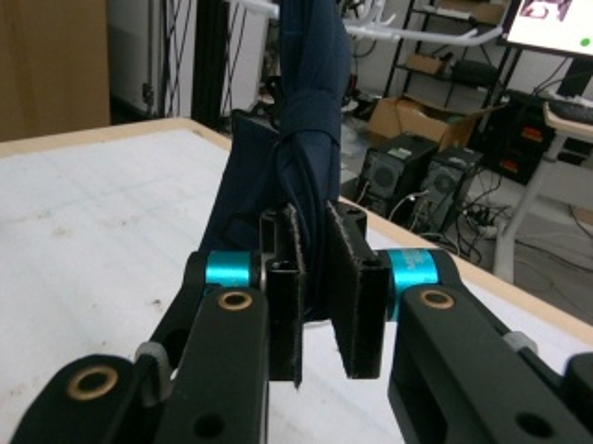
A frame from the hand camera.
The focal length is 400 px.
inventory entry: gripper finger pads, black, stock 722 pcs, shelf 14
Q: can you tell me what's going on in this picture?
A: a black robotic gripper with teal parts is pinching some dark blue fabric over a white-topped table, with a cluttered room full of computer gear behind it.
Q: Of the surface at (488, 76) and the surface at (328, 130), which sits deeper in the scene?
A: surface at (488, 76)
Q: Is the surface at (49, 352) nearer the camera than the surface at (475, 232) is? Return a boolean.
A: True
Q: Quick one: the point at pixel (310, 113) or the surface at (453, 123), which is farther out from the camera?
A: surface at (453, 123)
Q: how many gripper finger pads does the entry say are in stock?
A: the entry lists 722 pcs in stock.
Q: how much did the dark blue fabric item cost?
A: can't tell from the photo.
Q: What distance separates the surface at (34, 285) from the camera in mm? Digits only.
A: 289
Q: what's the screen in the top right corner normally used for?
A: it's used for showing images and information from a computer.
